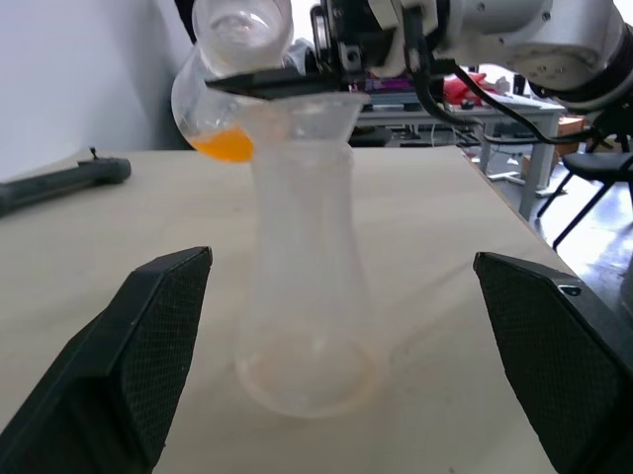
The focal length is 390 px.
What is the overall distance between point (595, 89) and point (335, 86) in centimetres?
20.3

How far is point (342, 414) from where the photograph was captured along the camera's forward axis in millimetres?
190

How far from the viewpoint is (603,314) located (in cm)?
6.6

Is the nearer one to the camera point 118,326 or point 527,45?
point 118,326

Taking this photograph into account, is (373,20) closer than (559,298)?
No

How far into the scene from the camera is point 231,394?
204 millimetres

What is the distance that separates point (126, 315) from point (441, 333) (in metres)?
0.217

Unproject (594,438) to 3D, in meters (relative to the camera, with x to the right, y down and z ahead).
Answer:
(0.045, 0.032, 0.062)

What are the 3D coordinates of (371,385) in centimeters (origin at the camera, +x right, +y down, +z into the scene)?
(2.9, 7.8, 20.7)

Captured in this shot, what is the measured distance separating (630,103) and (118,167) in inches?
24.86

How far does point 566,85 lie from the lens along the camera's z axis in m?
0.283

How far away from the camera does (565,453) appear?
67 millimetres

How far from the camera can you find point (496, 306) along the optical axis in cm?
9.4

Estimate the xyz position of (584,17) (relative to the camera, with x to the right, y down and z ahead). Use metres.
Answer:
(0.169, -0.140, 0.243)

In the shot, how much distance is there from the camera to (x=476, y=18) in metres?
0.235

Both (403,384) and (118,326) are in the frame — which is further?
(403,384)

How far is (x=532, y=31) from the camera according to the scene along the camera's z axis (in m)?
0.246

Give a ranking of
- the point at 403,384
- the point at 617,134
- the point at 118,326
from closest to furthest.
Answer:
the point at 118,326
the point at 403,384
the point at 617,134

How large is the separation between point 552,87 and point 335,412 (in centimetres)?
27.9

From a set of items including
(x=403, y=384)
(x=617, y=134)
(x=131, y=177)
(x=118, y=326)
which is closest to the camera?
(x=118, y=326)

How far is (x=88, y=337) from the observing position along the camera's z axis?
0.061 meters

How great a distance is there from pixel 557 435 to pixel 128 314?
78mm
